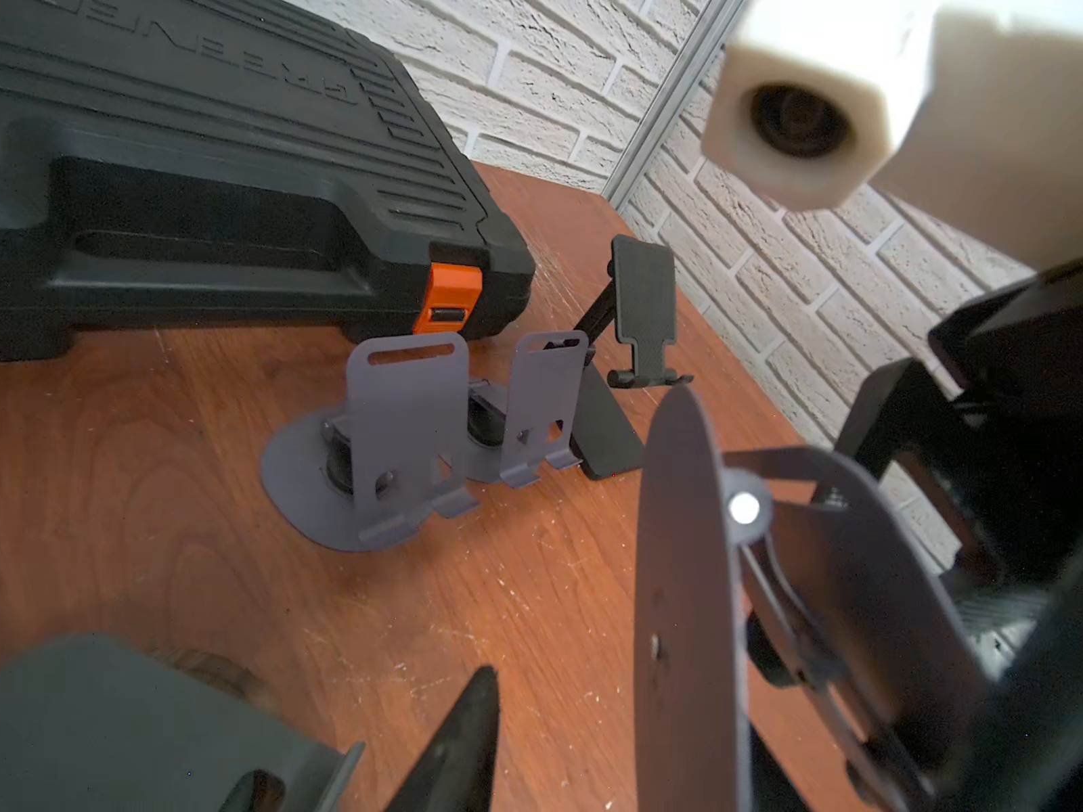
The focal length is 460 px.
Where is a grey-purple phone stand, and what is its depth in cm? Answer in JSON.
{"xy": [397, 424], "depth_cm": 19.8}
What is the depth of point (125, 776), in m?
0.130
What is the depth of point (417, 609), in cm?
22.3
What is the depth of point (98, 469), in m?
0.188
